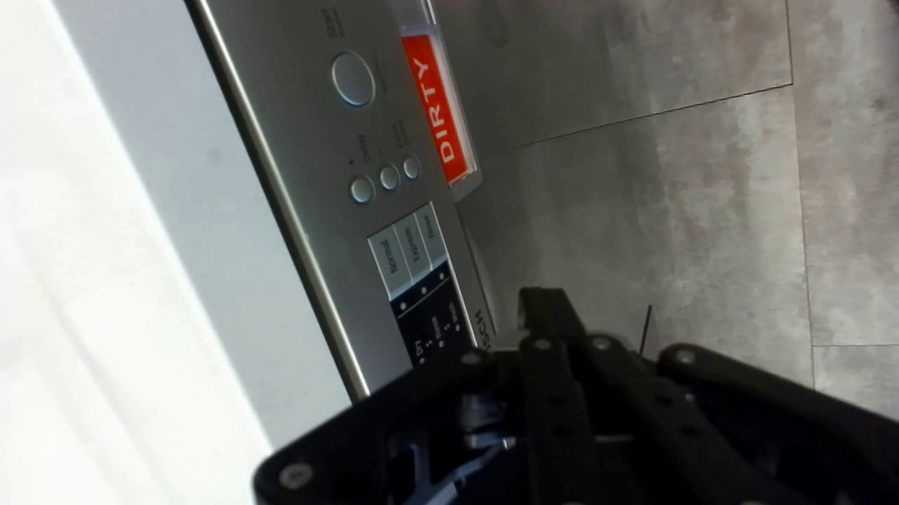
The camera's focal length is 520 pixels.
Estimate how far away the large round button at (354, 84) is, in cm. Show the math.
Physical size ≈ 2.2 cm
Edges: (344, 52), (362, 106)
Size in pixels = √((362 - 344)² + (106 - 52)²) = 57 px
Depth = focal length × physical size / size in pixels = 520 × 2.2 / 57 = 20.1 cm
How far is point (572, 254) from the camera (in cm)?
98.9
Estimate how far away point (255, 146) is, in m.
0.175
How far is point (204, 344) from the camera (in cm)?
15.8
